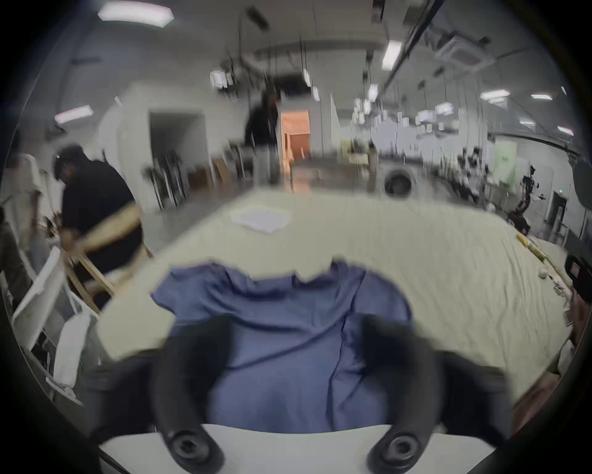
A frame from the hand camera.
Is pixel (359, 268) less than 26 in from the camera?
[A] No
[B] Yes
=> [B]
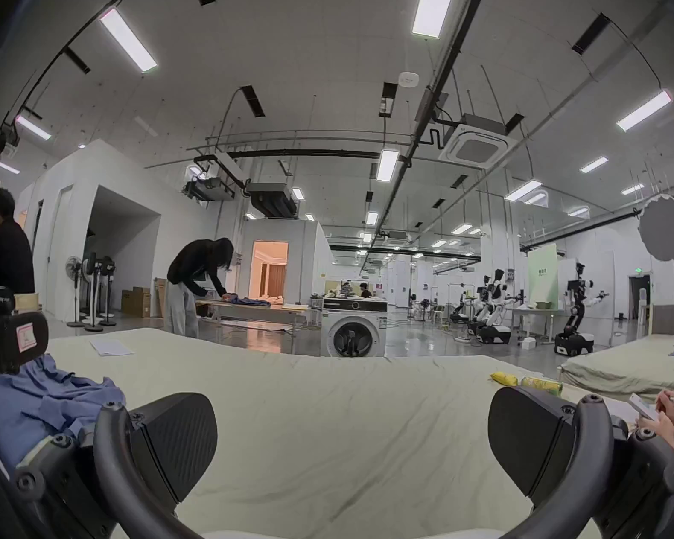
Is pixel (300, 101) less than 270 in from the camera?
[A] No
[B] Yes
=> [B]
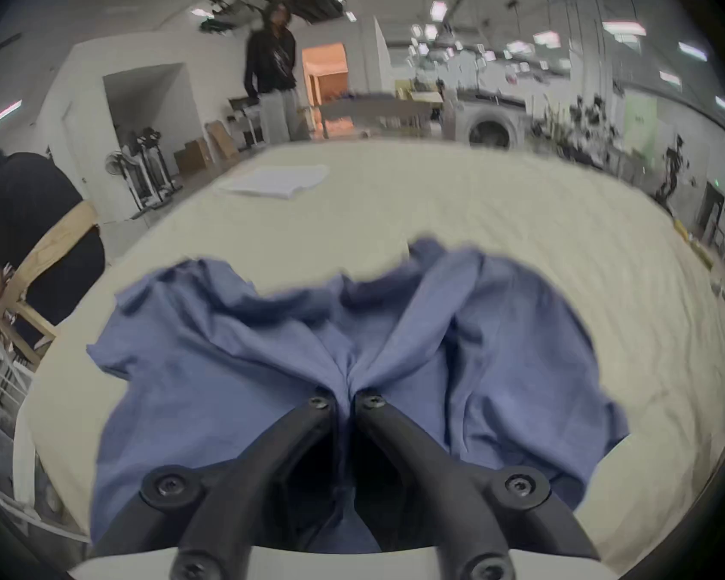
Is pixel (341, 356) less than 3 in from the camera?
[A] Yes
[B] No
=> [B]
